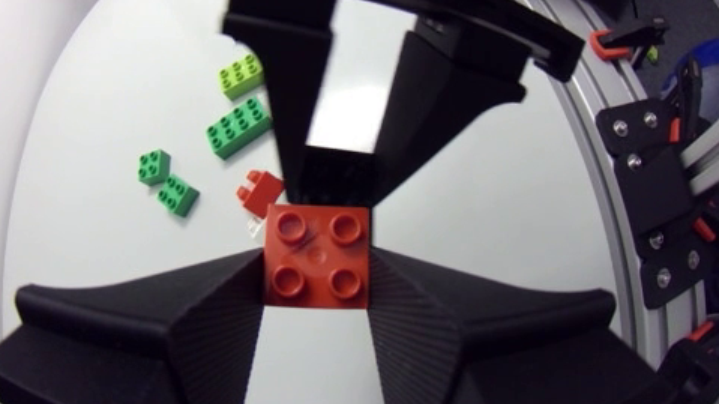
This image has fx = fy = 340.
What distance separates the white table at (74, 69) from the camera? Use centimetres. 46.0
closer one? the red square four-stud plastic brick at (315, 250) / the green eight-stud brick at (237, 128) red square four-stud plastic brick
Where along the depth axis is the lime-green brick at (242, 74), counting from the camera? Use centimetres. 31.9
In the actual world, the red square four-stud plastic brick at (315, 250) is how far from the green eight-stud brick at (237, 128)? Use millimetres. 240
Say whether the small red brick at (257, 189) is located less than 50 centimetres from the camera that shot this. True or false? true
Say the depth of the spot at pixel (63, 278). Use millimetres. 322
